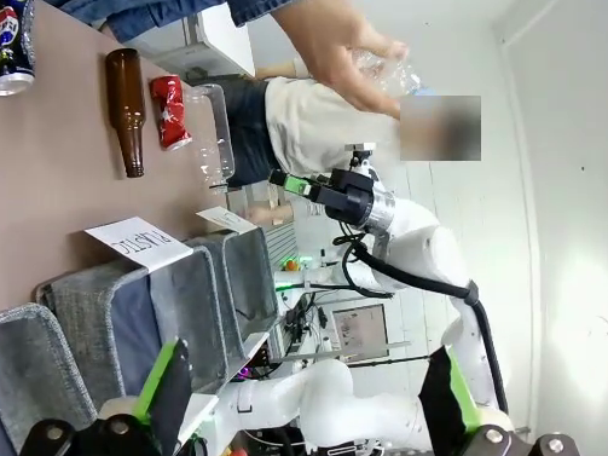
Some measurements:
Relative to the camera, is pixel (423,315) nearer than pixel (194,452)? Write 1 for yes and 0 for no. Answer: 0
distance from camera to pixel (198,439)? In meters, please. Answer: 0.88
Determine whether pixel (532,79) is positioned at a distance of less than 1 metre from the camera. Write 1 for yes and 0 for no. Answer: 0
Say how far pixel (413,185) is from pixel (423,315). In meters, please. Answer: 1.04
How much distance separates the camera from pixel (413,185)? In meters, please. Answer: 3.48
